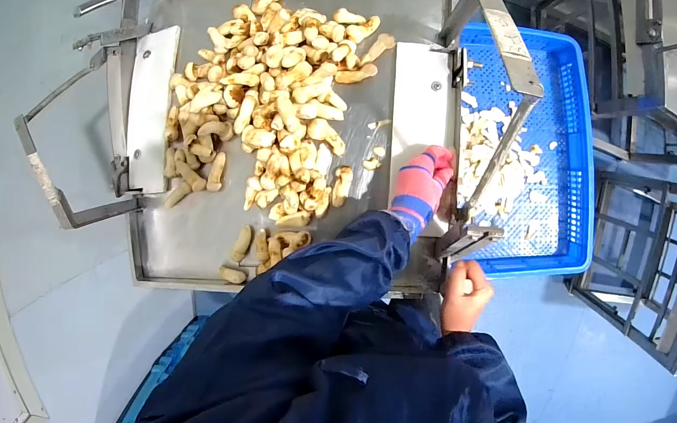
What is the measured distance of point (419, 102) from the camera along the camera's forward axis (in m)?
0.48

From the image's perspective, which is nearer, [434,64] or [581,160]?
[434,64]

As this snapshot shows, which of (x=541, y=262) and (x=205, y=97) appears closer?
(x=205, y=97)

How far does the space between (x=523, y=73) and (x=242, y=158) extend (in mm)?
437

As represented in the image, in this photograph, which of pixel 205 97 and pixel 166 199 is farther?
pixel 166 199

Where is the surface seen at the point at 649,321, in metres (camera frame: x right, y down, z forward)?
(1.085, 0.335, 0.713)

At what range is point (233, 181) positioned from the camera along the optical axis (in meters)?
0.53

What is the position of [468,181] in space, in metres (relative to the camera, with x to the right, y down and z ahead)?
(0.293, -0.075, 0.709)

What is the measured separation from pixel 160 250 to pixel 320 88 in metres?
0.40

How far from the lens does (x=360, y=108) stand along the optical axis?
51.2cm

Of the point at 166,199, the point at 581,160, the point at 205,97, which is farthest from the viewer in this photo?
the point at 581,160

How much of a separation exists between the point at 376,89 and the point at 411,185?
0.597ft

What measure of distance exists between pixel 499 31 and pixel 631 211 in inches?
61.47

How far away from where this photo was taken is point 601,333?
1.24 meters

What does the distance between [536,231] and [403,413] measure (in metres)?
0.70

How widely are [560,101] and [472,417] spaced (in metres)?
0.81

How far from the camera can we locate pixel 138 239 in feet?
1.82

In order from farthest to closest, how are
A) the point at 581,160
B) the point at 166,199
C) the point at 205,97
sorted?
the point at 581,160 → the point at 166,199 → the point at 205,97

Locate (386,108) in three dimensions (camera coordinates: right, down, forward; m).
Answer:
(0.071, -0.165, 0.500)

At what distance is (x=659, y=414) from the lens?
1.24m

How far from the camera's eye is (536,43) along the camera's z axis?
632 mm

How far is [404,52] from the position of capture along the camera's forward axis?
1.565ft

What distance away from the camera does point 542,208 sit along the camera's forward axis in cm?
70.4
